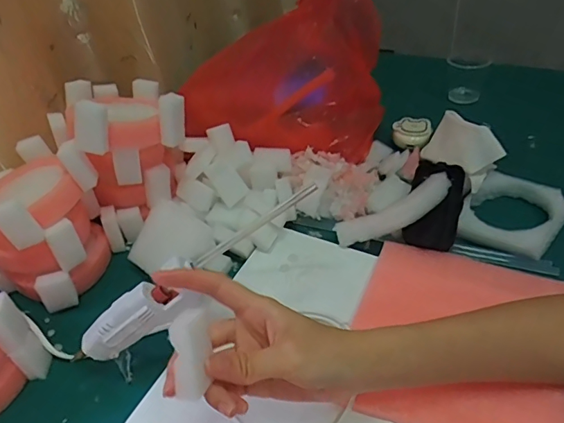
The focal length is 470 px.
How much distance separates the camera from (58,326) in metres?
0.463

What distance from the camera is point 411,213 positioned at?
1.523 feet

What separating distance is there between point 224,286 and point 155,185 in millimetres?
256

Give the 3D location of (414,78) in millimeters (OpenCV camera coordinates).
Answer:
(243, -243, 860)

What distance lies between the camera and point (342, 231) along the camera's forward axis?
0.483 meters

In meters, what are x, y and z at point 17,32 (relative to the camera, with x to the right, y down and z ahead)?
(-0.284, -0.192, 0.505)

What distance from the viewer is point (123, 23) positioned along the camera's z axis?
0.672 meters

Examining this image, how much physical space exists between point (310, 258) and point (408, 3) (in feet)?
2.853

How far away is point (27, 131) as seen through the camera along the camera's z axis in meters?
0.543

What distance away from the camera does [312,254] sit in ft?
1.595

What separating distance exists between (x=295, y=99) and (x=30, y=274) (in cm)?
33.1

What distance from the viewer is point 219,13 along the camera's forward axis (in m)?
0.874

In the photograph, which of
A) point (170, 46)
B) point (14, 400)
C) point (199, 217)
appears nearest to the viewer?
point (14, 400)

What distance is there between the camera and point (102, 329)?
0.371 meters

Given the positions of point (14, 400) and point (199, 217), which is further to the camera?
point (199, 217)

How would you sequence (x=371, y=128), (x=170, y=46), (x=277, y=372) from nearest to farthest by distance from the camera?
(x=277, y=372) < (x=371, y=128) < (x=170, y=46)

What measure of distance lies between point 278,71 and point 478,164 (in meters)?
0.248

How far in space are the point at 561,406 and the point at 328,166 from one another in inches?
11.83

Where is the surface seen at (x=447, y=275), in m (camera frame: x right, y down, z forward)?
(0.154, 0.060, 0.439)

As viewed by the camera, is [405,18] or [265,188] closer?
[265,188]

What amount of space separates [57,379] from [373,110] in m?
0.453

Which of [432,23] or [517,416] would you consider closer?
[517,416]

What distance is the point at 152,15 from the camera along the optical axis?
675mm
